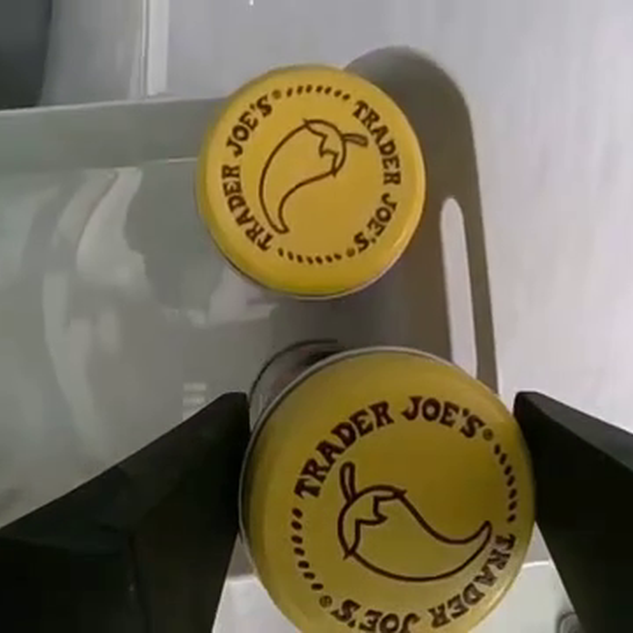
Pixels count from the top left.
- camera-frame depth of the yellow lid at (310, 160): 12 centimetres.
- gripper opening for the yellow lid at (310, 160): 5 centimetres.
